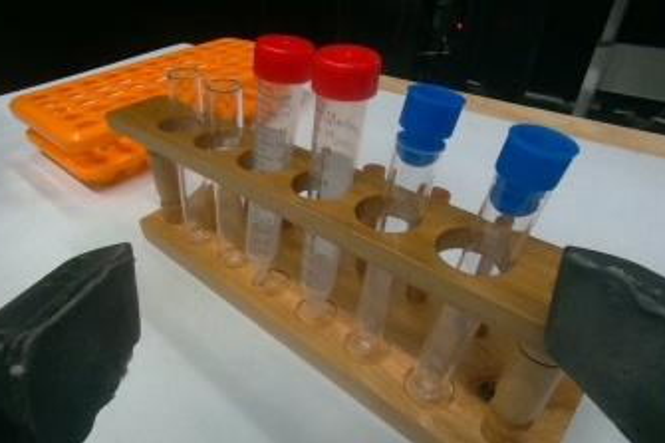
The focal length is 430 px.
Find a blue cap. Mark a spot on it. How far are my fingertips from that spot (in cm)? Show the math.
Where the fingertips would meet: pixel (331, 263), depth: about 11.2 cm
Blue cap: pixel (538, 151), depth: about 9.8 cm
Forward = object depth - fingertip depth = 9.8 - 11.2 = -1.4 cm
Right of the fingertips: about 4.7 cm
Down from the fingertips: about -2.6 cm
Total distance = sqrt(forward^2 + right^2 + down^2) = sqrt((-1.4)^2 + 4.7^2 + (-2.6)^2) = 5.6 cm
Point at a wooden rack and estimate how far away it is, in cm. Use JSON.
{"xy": [507, 298], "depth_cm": 11.2}
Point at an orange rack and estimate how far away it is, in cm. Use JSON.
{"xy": [62, 110], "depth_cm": 34.0}
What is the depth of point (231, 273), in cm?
22.9
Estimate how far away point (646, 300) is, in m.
0.064
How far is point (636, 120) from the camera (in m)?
1.702
